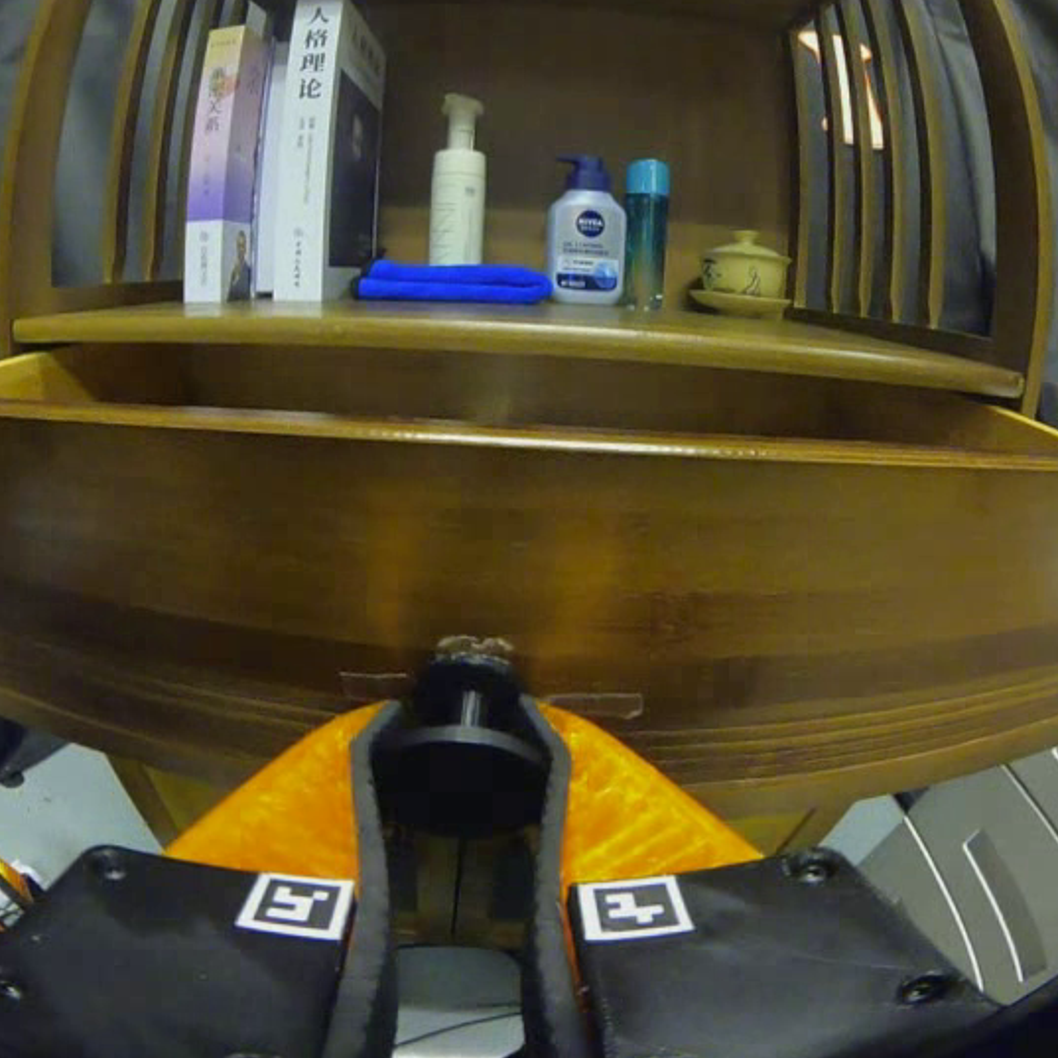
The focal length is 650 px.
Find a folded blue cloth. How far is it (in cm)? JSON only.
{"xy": [448, 288], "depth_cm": 43.7}
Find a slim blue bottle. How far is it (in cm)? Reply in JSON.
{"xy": [645, 233], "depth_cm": 47.9}
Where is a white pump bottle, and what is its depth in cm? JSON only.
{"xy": [458, 182], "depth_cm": 47.1}
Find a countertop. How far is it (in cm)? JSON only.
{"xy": [775, 341], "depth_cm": 27.2}
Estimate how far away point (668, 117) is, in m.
0.528
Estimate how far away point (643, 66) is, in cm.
51.2
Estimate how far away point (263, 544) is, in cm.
14.2
